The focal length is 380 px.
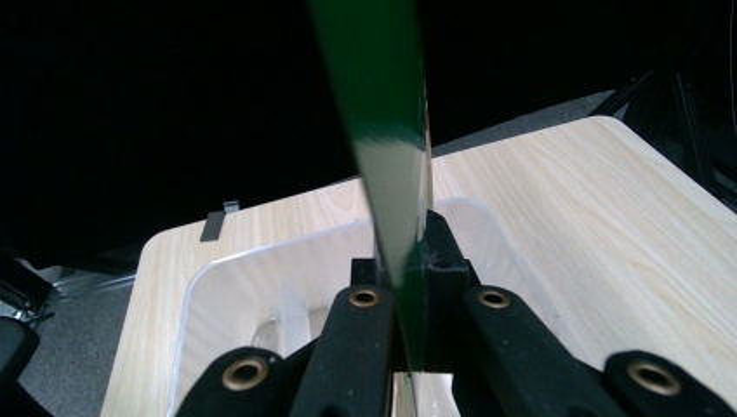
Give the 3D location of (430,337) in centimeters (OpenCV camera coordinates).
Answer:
(1.3, 2.7, 8.0)

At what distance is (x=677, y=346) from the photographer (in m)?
0.290

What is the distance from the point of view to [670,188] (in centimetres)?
39.3

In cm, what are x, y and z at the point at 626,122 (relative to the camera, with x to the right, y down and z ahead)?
(86.8, -28.9, 125.9)

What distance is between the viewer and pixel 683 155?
1199 millimetres

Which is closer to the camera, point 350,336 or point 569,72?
point 350,336

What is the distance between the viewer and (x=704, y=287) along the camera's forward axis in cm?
31.8

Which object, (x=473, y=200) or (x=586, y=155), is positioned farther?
(x=586, y=155)

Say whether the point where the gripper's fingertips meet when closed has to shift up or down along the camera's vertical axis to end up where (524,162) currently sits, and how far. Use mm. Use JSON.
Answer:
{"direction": "up", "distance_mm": 61}

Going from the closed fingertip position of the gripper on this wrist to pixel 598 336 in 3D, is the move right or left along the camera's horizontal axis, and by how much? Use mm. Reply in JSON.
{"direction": "right", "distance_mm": 178}

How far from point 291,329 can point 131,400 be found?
5.81 inches

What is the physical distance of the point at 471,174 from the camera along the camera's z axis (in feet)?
1.466

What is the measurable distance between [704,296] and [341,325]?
1.255ft

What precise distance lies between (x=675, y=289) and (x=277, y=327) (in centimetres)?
35.0

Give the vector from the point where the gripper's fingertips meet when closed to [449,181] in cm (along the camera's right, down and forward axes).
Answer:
(8.7, -3.8, 33.2)

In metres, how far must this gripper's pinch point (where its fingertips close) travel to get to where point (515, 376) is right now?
0.063

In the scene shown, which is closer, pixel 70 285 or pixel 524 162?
pixel 524 162

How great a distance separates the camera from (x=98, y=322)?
3.762 ft

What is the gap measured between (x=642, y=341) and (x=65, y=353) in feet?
4.565

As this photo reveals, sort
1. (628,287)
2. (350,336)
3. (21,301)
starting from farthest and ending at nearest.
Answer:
(21,301) → (628,287) → (350,336)

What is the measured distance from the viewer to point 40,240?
104.2 cm

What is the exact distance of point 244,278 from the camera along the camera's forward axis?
0.311m

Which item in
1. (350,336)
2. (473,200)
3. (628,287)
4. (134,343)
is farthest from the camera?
(134,343)

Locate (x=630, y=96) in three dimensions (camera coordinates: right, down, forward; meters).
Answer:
(0.828, -0.354, 1.185)

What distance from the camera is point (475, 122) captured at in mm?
1105

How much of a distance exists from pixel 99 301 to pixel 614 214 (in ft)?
4.612

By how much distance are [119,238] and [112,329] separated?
0.282 metres
